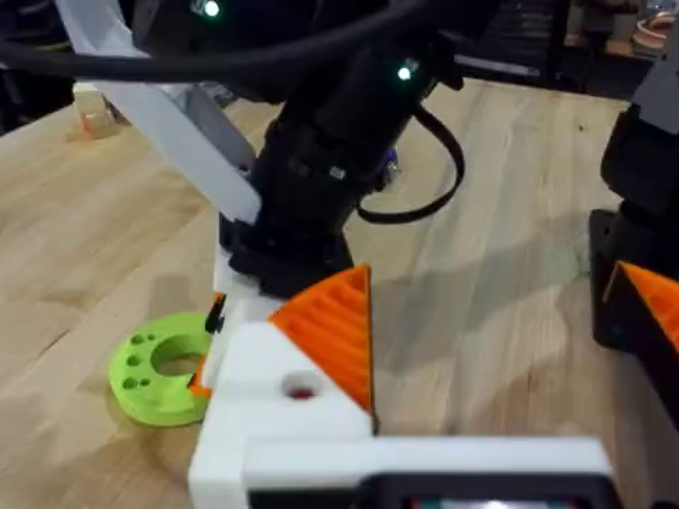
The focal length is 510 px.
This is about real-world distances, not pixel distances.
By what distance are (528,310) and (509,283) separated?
36 millimetres

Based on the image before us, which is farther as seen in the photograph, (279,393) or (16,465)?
(16,465)

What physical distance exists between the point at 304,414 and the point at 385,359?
0.26m

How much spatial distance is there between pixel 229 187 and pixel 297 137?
38mm

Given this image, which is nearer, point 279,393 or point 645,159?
point 279,393

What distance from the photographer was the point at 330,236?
0.27 m

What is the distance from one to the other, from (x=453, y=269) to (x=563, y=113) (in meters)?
0.45

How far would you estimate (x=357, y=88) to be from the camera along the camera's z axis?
21.8 centimetres

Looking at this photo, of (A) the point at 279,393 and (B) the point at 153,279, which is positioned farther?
(B) the point at 153,279

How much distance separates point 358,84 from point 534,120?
60.7cm

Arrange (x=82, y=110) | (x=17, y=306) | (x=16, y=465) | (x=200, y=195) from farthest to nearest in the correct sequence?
1. (x=82, y=110)
2. (x=200, y=195)
3. (x=17, y=306)
4. (x=16, y=465)

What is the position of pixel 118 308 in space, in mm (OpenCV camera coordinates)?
(-173, 43, 416)

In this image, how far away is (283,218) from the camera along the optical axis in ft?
0.83

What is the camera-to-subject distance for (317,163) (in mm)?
240

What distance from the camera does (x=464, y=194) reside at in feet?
1.87

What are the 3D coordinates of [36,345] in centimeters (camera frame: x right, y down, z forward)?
(-21.9, 6.6, 38.6)

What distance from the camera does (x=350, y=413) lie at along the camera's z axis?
0.12 metres

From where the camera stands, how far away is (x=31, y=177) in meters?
0.58

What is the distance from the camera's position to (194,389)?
1.051 feet

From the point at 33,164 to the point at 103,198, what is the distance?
0.410ft

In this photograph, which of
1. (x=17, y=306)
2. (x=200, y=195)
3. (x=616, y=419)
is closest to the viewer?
(x=616, y=419)

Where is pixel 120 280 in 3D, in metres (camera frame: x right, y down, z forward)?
(-0.183, 0.022, 0.445)

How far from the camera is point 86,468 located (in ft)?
1.01
